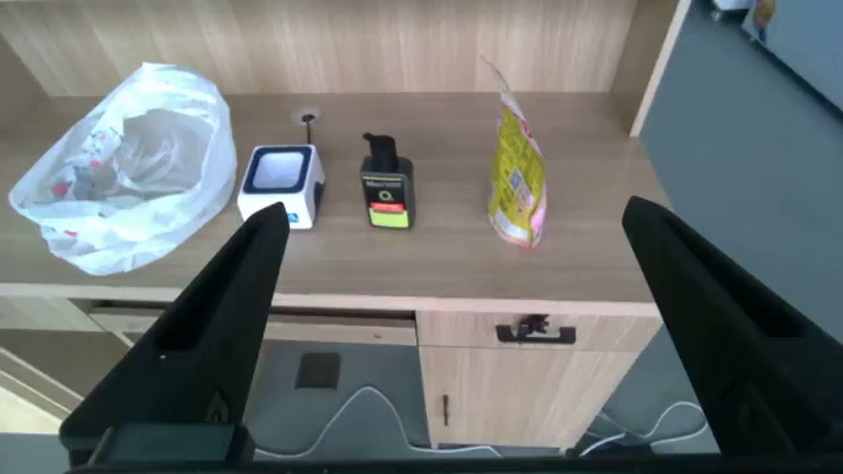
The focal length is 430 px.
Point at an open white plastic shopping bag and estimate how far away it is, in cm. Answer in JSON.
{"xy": [125, 145], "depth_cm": 66.9}
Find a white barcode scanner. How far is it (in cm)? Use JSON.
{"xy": [281, 183], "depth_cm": 58.2}
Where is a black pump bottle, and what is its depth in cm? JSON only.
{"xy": [383, 184], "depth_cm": 54.4}
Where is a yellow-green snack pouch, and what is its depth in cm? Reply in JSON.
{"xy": [518, 167], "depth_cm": 50.4}
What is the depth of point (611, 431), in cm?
118.7
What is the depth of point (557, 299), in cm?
52.6
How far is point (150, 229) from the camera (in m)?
0.547
